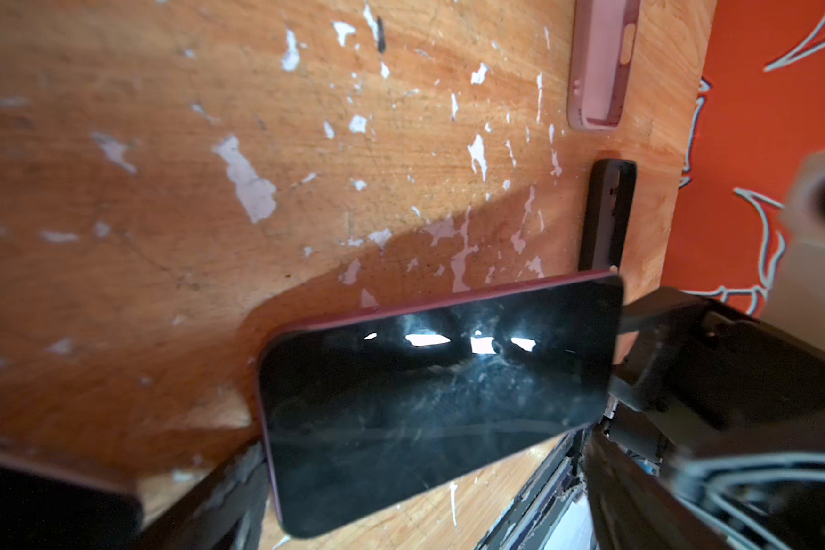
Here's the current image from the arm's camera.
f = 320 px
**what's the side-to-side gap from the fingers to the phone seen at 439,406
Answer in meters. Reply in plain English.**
My estimate is 0.008 m right.

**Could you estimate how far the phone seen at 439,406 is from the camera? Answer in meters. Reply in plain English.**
It's roughly 0.114 m from the lens.

